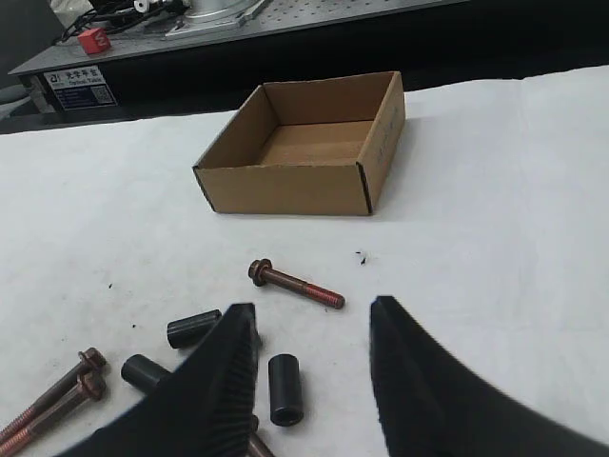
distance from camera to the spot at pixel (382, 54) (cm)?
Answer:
57.2 cm
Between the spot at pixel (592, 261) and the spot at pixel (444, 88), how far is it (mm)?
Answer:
269 mm
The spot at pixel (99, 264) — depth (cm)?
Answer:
40.0 cm
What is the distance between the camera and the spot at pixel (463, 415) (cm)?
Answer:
7.4 cm
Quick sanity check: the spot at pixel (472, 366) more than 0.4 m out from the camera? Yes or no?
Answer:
no
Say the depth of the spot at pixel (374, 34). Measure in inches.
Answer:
22.1 in
